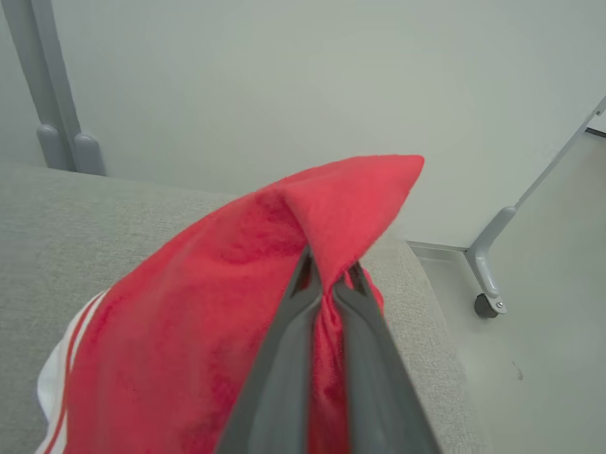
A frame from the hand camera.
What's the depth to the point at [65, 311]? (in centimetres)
about 21.9 cm
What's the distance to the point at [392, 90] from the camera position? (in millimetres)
about 543 mm
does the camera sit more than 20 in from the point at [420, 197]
yes
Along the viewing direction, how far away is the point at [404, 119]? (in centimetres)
about 58.4 cm
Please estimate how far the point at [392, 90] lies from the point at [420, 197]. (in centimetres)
about 28.0 cm
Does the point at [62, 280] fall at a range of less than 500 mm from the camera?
yes
